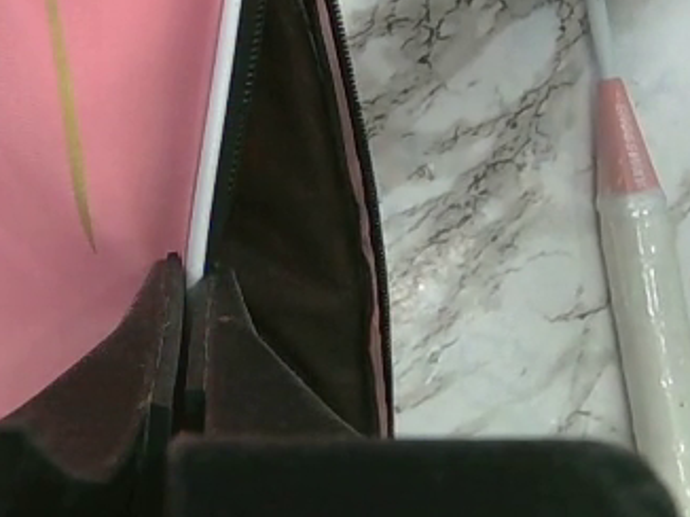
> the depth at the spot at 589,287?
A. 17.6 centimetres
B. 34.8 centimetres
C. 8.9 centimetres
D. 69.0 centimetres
B.
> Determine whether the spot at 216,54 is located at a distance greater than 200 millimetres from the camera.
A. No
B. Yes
A.
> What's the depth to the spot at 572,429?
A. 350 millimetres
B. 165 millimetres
A.
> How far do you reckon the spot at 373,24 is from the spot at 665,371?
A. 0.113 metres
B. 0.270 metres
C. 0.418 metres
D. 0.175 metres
D.
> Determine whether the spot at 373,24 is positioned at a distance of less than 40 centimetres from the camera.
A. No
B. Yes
B.
